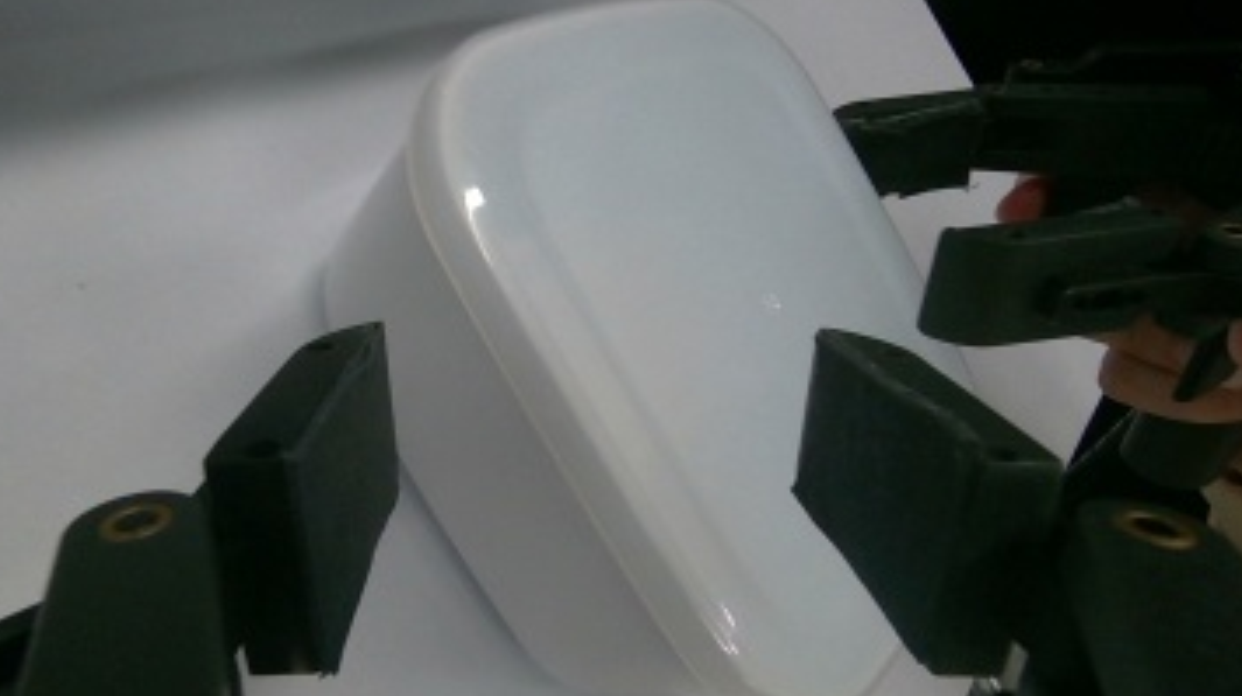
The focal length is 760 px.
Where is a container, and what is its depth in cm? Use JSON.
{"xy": [617, 236], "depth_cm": 12.1}
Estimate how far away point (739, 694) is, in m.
0.112
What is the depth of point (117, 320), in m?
0.135
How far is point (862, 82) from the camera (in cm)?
34.3
